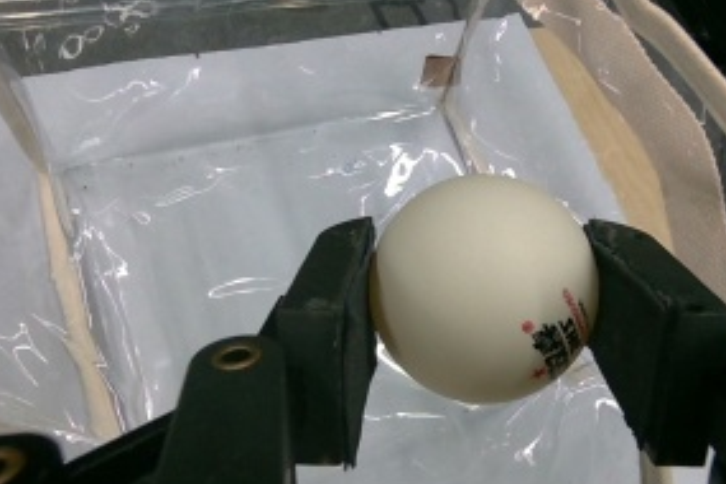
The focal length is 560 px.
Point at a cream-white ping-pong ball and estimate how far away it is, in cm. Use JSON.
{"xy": [482, 296], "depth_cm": 7.9}
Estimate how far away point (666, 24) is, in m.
0.158
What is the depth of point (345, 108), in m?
0.363
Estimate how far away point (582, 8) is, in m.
0.204
